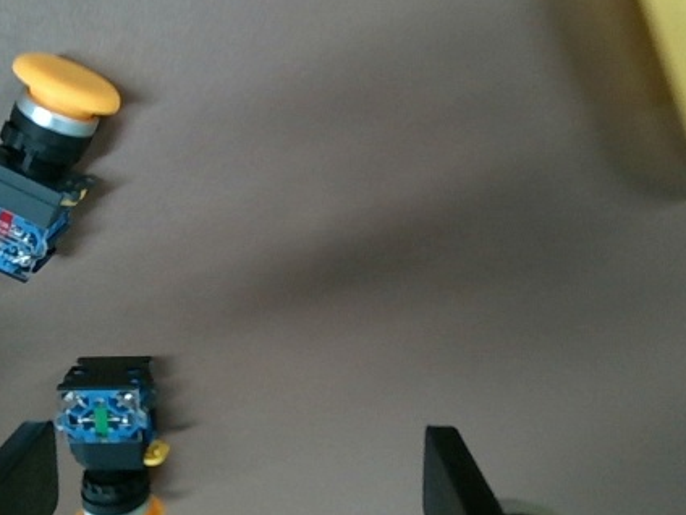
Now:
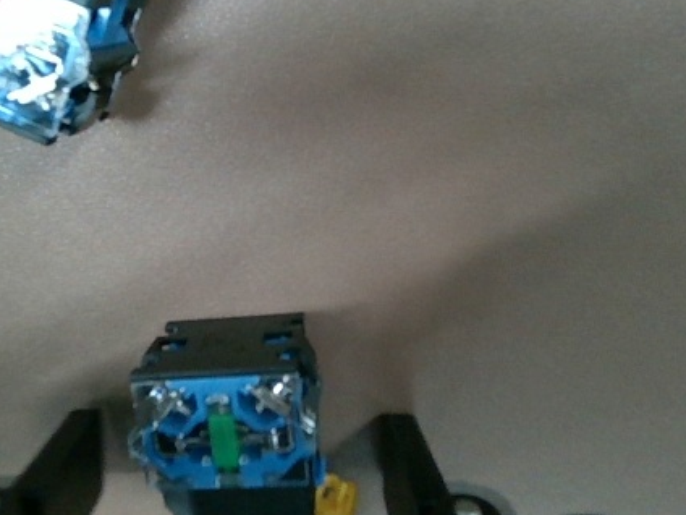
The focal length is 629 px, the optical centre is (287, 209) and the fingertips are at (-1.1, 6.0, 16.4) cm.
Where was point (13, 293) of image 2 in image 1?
out of view
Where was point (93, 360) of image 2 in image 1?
[37, 374]
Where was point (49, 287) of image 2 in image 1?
[16, 336]
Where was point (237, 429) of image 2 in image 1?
[107, 415]
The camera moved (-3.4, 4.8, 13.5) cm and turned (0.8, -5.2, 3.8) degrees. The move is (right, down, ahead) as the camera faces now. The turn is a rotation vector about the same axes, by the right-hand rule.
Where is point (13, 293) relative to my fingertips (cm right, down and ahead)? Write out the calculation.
Match in image 1: out of view, so can't triangulate
Estimated depth ≈ 14.7 cm
Right of the camera = (x - centre x) * depth / focal length = (13 - 287) * 14.7 / 629 = -6.4 cm
Down from the camera = (y - centre y) * depth / focal length = (293 - 209) * 14.7 / 629 = 2.0 cm
Offset = (right, down, depth) - fingertips = (-6.4, 2.0, 14.7) - (-1.1, 6.0, 16.4) = (-5.3, -4.0, -1.7) cm
Between the fingers? no
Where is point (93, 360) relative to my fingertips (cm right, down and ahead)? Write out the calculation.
Match in image 1: (37, 374)
Lens distortion: small, but the point shifts too little to triangulate reliably
Estimated depth ≈ 15.0 cm
Right of the camera = (x - centre x) * depth / focal length = (93 - 287) * 15.0 / 629 = -4.6 cm
Down from the camera = (y - centre y) * depth / focal length = (360 - 209) * 15.0 / 629 = 3.6 cm
Offset = (right, down, depth) - fingertips = (-4.6, 3.6, 15.0) - (-1.1, 6.0, 16.4) = (-3.5, -2.4, -1.4) cm
Between the fingers? no
